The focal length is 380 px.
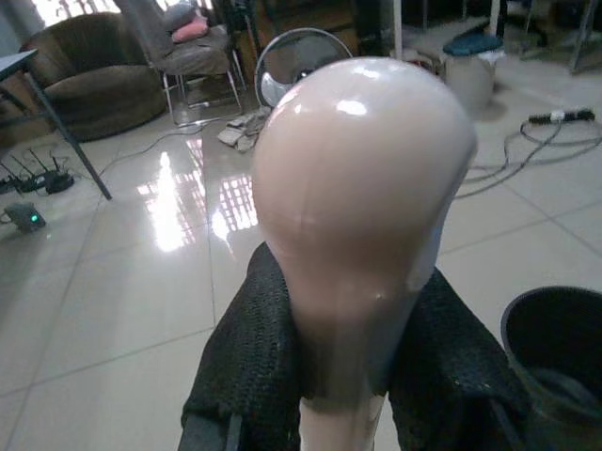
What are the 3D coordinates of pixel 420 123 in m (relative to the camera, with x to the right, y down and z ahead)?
(0.018, -0.016, 0.060)

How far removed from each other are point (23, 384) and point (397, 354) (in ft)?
4.156

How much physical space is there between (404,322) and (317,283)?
1.7cm

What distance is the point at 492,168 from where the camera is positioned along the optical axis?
4.384 ft

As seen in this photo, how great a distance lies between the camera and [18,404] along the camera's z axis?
0.969m

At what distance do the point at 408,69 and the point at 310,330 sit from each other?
4.7 cm

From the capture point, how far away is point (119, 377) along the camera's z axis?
973mm

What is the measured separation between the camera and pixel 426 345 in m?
0.061

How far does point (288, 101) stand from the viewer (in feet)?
0.220

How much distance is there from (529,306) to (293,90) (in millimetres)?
767

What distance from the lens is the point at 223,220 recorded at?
140.6cm

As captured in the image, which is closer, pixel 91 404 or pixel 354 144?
pixel 354 144

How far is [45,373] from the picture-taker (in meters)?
1.023

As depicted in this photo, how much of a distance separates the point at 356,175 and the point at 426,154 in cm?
1.1

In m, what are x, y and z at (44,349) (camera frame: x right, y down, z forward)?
(-0.736, 0.347, 1.090)

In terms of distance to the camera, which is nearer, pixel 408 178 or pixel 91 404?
pixel 408 178

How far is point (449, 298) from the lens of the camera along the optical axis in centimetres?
6.7

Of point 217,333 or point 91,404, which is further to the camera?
point 91,404

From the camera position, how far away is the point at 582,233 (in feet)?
3.439

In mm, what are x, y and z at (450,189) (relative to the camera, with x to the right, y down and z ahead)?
(24, -6, 63)
